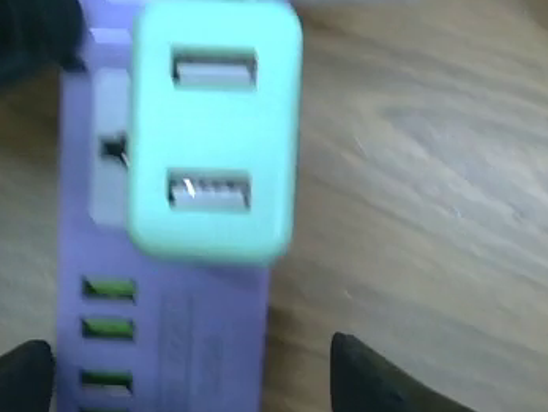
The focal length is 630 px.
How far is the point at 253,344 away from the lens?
0.14 m

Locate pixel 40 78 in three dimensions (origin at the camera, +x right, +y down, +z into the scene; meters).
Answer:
(-0.064, -0.035, 0.170)

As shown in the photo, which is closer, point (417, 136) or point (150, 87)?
point (150, 87)

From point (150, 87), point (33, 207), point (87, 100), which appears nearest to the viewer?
point (150, 87)

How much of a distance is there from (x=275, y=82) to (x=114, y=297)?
0.07 meters

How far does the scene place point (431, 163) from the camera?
0.18 meters

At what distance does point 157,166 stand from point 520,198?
122mm

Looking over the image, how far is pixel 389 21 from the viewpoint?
7.06 inches

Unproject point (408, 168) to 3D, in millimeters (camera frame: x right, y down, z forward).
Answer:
(37, -10, 181)

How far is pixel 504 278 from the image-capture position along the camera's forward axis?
184mm

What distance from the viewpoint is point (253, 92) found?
0.333 feet

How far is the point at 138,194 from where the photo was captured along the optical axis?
0.327 feet

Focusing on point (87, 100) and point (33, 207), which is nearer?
point (87, 100)

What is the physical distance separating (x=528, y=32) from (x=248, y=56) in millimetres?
111

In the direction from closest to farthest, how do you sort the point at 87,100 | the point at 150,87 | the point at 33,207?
the point at 150,87 < the point at 87,100 < the point at 33,207

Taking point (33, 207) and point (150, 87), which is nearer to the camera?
point (150, 87)

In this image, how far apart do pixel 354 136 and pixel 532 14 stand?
0.06 m

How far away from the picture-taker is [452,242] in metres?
0.18

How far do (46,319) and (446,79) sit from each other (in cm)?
13.1

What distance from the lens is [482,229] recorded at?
7.22 inches

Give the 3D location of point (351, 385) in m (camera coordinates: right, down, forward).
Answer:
(0.016, 0.038, 0.129)

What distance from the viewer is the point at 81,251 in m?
0.14

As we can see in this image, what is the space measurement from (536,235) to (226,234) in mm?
117
